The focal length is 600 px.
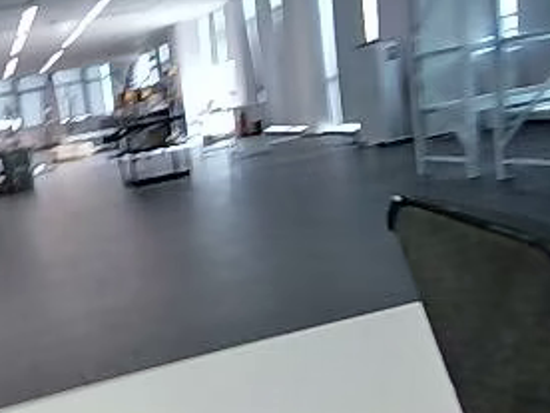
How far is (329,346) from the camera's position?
0.57 m

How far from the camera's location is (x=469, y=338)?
0.08 m

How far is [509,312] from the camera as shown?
0.07m

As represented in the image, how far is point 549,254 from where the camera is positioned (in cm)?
6.7

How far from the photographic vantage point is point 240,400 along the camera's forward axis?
0.47 m

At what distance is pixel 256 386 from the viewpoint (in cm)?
49.1

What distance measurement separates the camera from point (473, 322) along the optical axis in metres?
0.08
